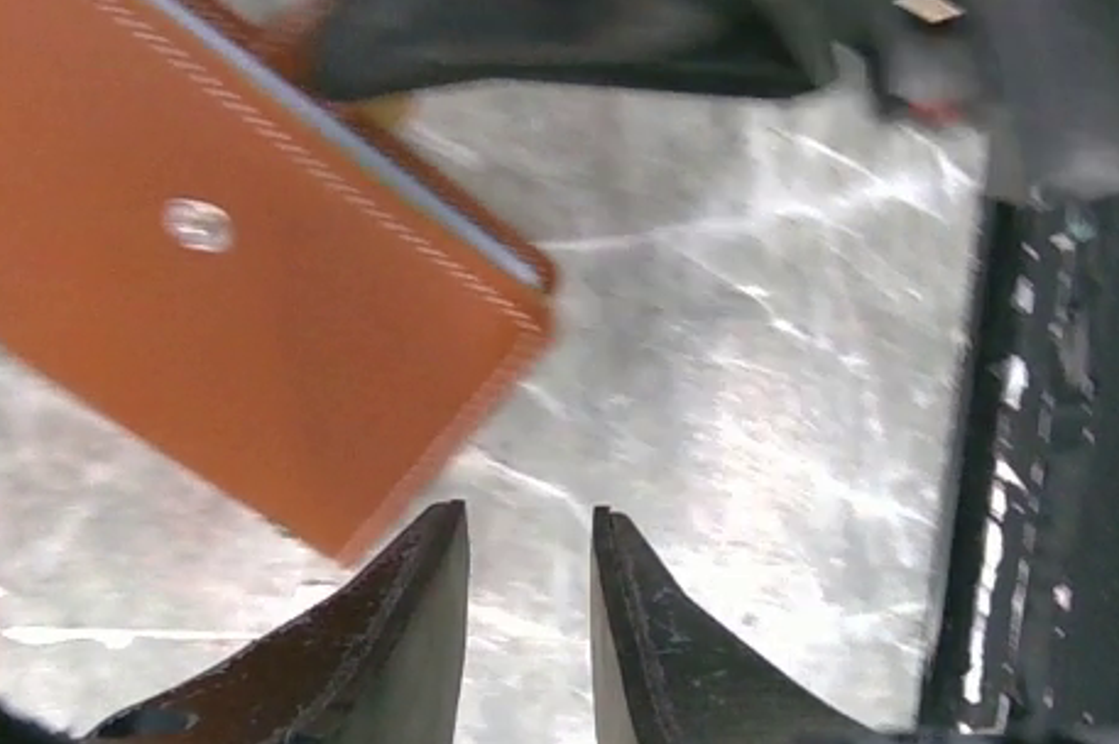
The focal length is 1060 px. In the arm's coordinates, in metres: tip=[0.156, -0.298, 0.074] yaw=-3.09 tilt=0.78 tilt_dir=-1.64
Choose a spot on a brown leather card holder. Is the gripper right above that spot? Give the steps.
Brown leather card holder: pixel (175, 223)
Spot straight below the gripper: (505, 458)
Error right in the picture ≈ -0.053 m
Error up in the picture ≈ 0.043 m
Picture right, in the arm's axes = (cos(yaw), sin(yaw)) = (cos(-3.09), sin(-3.09)) = (-0.999, -0.052)
Picture up, in the arm's axes = (-sin(yaw), cos(yaw)) = (0.052, -0.999)
Move = error right × picture right + error up × picture up = -0.053 × (-0.999, -0.052) + 0.043 × (0.052, -0.999) = (0.055, -0.040) m
New position = tip + move = (0.156, -0.298) + (0.055, -0.040) = (0.211, -0.338) m
Length of the move = √(0.055² + (-0.040)²) = 0.068 m
Lined up (within 0.02 m)? 0.068 ≥ 0.02, so no
